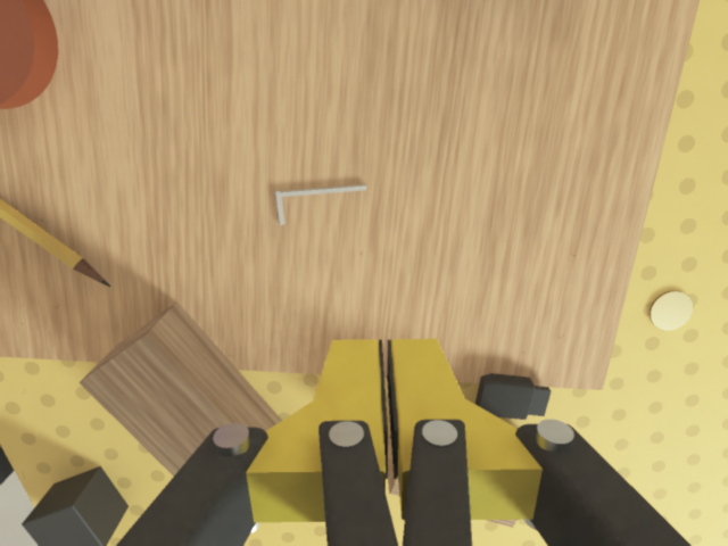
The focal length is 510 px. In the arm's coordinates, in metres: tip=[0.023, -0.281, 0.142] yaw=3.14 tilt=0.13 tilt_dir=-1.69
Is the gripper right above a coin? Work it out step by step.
Coin: pixel (670, 309)
Spot straight below the gripper: (365, 196)
Error right in the image ~ 0.171 m
Error up in the image ~ -0.068 m
Image right, in the arm's axes = (cos(yaw), sin(yaw)) = (cos(3.14), sin(3.14)) = (-1.000, 0.002)
Image up, in the arm's axes = (-sin(yaw), cos(yaw)) = (-0.002, -1.000)
Move = error right * image right + error up * image up = 0.171 * (-1.000, 0.002) + (-0.068) * (-0.002, -1.000) = (-0.171, 0.068) m
Goal = tip + move = (0.023, -0.281) + (-0.171, 0.068) = (-0.148, -0.213) m
Length of the move = sqrt((-0.171)**2 + 0.068**2) = 0.184 m
Lined up (within 0.02 m)? 0.184 >= 0.02, so no
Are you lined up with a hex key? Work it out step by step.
Hex key: pixel (311, 191)
Spot straight below the gripper: (365, 196)
Error right in the image ~ -0.028 m
Error up in the image ~ 0.004 m
Image right, in the arm's axes = (cos(yaw), sin(yaw)) = (cos(3.14), sin(3.14)) = (-1.000, 0.002)
Image up, in the arm's axes = (-sin(yaw), cos(yaw)) = (-0.002, -1.000)
Move = error right * image right + error up * image up = -0.028 * (-1.000, 0.002) + 0.004 * (-0.002, -1.000) = (0.028, -0.004) m
Goal = tip + move = (0.023, -0.281) + (0.028, -0.004) = (0.051, -0.285) m
Length of the move = sqrt(0.028**2 + (-0.004)**2) = 0.028 m
Lined up (within 0.02 m)? 0.028 >= 0.02, so no
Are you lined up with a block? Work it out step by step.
Block: pixel (174, 388)
Spot straight below the gripper: (365, 196)
Error right in the image ~ -0.097 m
Error up in the image ~ -0.086 m
Image right, in the arm's axes = (cos(yaw), sin(yaw)) = (cos(3.14), sin(3.14)) = (-1.000, 0.002)
Image up, in the arm's axes = (-sin(yaw), cos(yaw)) = (-0.002, -1.000)
Move = error right * image right + error up * image up = -0.097 * (-1.000, 0.002) + (-0.086) * (-0.002, -1.000) = (0.097, 0.086) m
Goal = tip + move = (0.023, -0.281) + (0.097, 0.086) = (0.120, -0.195) m
Length of the move = sqrt(0.097**2 + 0.086**2) = 0.130 m
Lined up (within 0.02 m)? 0.130 >= 0.02, so no
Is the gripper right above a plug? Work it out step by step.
Plug: pixel (512, 396)
Spot straight below the gripper: (365, 196)
Error right in the image ~ 0.082 m
Error up in the image ~ -0.115 m
Image right, in the arm's axes = (cos(yaw), sin(yaw)) = (cos(3.14), sin(3.14)) = (-1.000, 0.002)
Image up, in the arm's axes = (-sin(yaw), cos(yaw)) = (-0.002, -1.000)
Move = error right * image right + error up * image up = 0.082 * (-1.000, 0.002) + (-0.115) * (-0.002, -1.000) = (-0.082, 0.115) m
Goal = tip + move = (0.023, -0.281) + (-0.082, 0.115) = (-0.059, -0.166) m
Length of the move = sqrt((-0.082)**2 + 0.115**2) = 0.141 m
Lined up (within 0.02 m)? 0.141 >= 0.02, so no
